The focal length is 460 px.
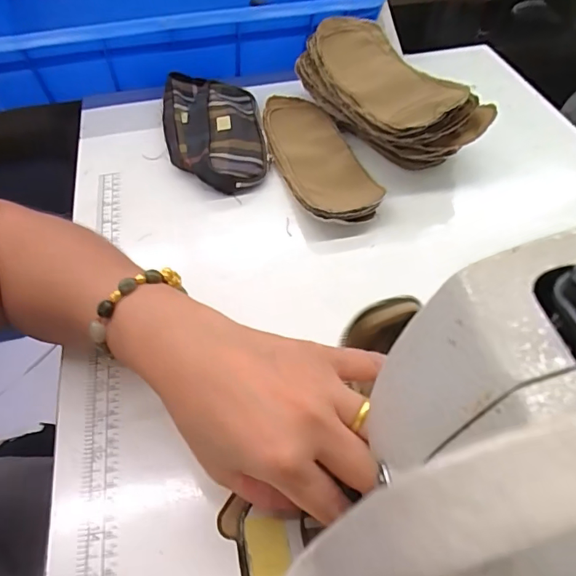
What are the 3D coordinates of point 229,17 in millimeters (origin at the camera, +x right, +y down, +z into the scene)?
(-68, -301, 540)

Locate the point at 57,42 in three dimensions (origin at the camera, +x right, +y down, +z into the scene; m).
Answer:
(-0.256, -0.269, 0.509)

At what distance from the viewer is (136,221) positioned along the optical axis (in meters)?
0.43

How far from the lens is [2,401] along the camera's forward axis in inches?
27.28

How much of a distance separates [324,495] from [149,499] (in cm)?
11.7

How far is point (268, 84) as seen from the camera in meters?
0.60

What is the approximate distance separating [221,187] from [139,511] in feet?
0.99

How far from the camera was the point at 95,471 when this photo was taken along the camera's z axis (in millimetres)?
277

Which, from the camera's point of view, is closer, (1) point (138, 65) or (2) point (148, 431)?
(2) point (148, 431)

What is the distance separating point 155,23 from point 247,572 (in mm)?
538

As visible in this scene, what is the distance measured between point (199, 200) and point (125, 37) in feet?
0.77

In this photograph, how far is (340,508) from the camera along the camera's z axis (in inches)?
8.85

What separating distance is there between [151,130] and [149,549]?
43.3 cm

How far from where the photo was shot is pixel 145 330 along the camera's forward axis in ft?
0.81

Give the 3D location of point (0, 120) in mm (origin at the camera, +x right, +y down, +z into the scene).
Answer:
(-362, -208, 564)

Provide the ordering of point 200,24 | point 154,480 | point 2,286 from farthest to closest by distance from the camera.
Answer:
point 200,24 > point 2,286 > point 154,480

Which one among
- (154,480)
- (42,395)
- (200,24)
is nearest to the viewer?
(154,480)

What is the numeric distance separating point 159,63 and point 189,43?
0.05m

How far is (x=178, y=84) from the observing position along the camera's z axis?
55.0 centimetres

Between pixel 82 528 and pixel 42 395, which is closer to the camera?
pixel 82 528

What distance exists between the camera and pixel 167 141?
0.51m

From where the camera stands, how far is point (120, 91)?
57.6cm

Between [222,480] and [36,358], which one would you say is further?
[36,358]
